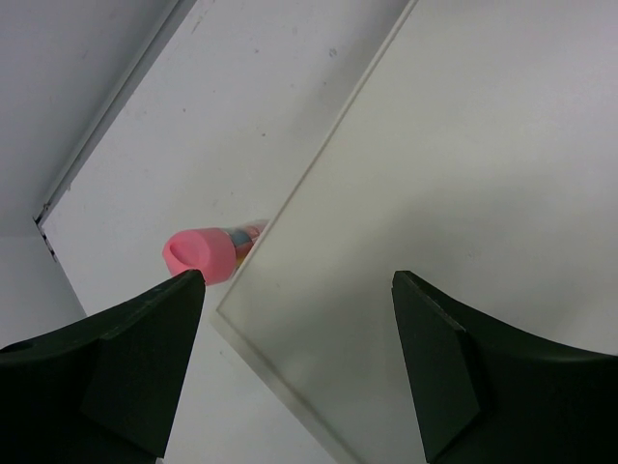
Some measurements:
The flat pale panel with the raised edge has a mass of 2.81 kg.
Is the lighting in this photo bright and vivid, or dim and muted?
Dim and muted

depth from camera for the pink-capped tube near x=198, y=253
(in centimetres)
25.1

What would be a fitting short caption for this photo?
Gripper above a pale panel

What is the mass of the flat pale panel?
2.81 kg

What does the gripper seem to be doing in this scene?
Hovering open, holding nothing visible

